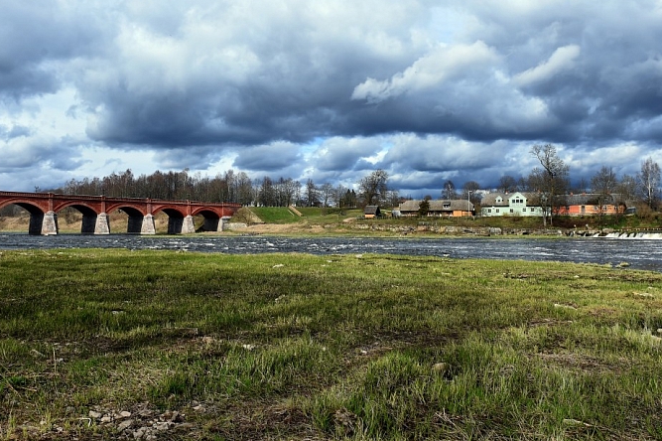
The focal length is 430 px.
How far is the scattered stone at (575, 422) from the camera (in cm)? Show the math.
Edge pixels: (562, 420), (592, 426)
Physical span: about 34.4 cm
Span in the image = sqrt((592 - 562)^2 + (426 - 420)^2) = 31 px
Depth = focal length * physical span / span in the image = 430 * 34.4 / 31 = 477.2 cm
